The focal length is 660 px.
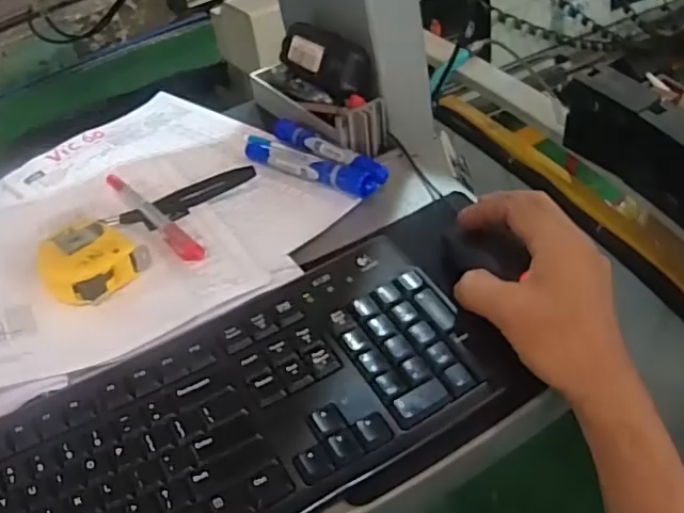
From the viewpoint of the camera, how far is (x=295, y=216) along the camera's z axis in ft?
1.682

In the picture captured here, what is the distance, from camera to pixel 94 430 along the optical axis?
0.361 meters

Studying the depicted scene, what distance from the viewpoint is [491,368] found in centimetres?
40.3

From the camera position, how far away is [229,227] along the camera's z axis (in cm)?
49.2

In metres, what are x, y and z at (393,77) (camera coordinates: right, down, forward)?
(0.055, -0.162, 0.596)

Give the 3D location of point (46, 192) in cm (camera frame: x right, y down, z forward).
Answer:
(-26.5, -6.0, 55.2)

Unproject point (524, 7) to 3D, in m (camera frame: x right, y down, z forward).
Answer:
(0.737, -0.883, 2.260)

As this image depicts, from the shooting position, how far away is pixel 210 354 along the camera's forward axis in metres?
0.402

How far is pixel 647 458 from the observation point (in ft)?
1.097

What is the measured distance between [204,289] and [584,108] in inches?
34.97

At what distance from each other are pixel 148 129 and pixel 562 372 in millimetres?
465

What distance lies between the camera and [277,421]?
1.224 ft

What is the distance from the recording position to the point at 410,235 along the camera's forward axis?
1.641ft

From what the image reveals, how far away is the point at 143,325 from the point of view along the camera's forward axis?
417 millimetres
